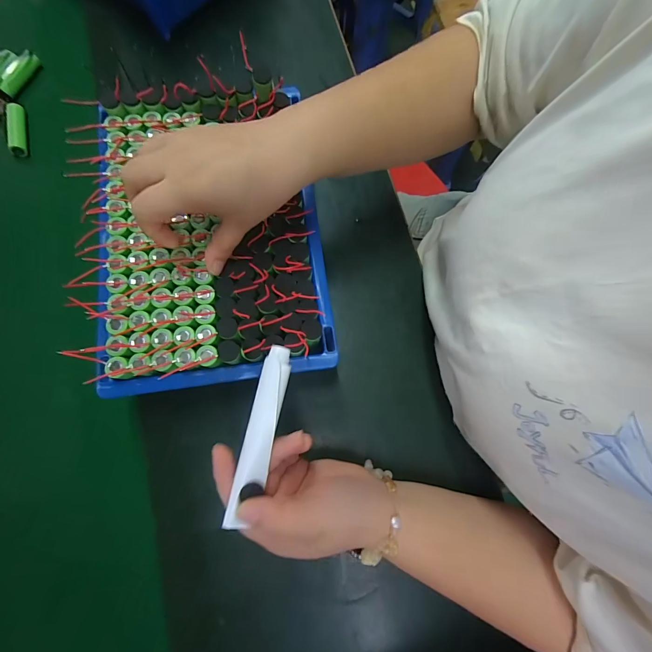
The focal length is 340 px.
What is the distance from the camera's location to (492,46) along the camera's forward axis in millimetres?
257

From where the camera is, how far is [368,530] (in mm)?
244

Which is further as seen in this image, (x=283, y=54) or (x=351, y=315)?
(x=283, y=54)

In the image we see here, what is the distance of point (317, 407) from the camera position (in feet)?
1.165

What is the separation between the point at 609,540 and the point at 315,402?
0.790 feet

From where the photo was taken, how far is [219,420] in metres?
0.380

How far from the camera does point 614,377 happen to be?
0.176 metres

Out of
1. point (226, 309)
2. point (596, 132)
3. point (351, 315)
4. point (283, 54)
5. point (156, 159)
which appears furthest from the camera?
point (283, 54)

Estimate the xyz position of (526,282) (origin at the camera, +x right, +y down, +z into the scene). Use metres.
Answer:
(0.126, -0.027, 0.214)

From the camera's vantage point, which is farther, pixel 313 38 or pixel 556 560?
pixel 313 38

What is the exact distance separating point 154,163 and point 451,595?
39.6 centimetres

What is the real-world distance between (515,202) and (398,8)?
146.3 cm

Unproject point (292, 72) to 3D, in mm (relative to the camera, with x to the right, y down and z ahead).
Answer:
(-45, -340, 456)

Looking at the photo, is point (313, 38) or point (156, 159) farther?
point (313, 38)

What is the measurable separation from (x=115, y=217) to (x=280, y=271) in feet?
0.518

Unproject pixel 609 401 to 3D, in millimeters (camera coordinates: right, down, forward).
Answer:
(148, 39, 177)

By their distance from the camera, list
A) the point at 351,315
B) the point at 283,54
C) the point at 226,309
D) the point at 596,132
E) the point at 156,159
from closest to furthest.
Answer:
the point at 596,132, the point at 156,159, the point at 226,309, the point at 351,315, the point at 283,54

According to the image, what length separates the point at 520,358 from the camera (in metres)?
0.214

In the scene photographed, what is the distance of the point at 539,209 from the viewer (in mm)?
205

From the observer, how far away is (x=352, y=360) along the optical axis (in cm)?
37.3

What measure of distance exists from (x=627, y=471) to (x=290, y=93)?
1.374 ft

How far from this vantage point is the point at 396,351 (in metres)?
0.378

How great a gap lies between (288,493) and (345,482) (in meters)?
0.044
